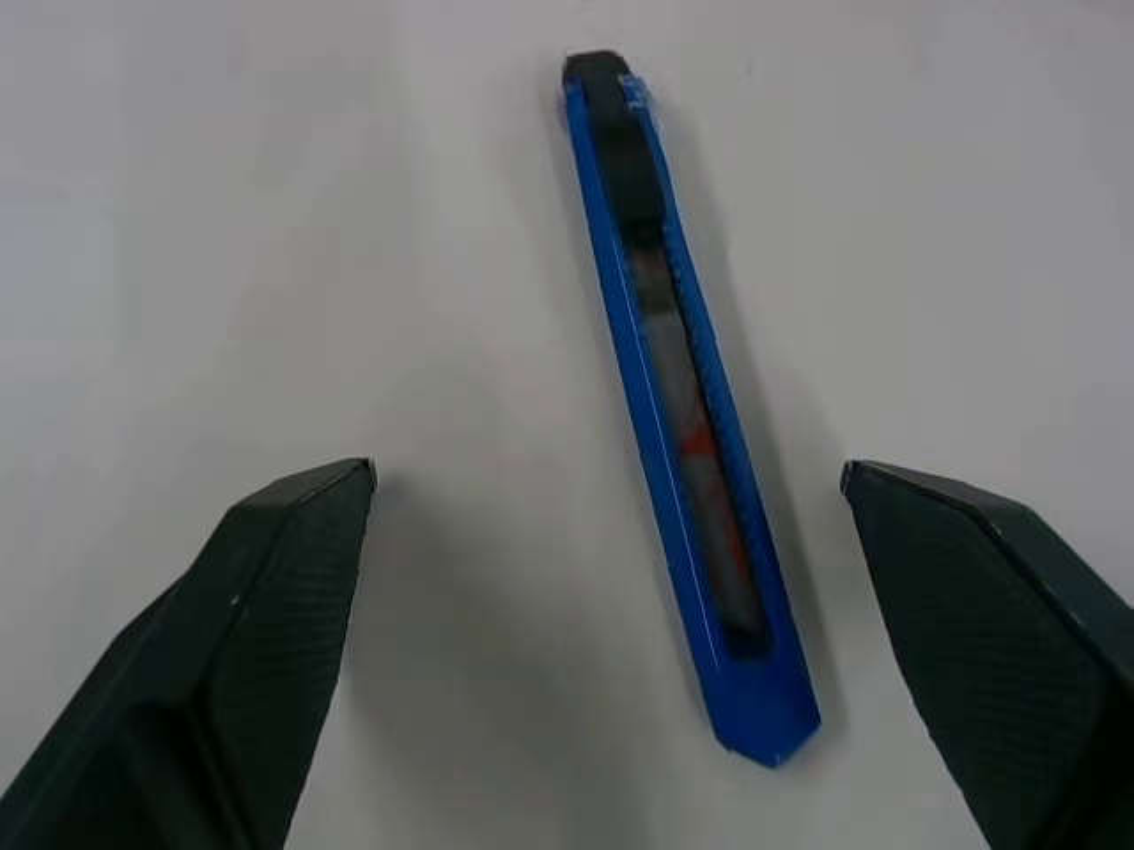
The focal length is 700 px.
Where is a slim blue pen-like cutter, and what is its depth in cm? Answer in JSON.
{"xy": [727, 576], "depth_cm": 10.1}
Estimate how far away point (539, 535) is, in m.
0.106
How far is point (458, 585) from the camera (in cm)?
10.3
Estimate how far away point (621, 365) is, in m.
0.112
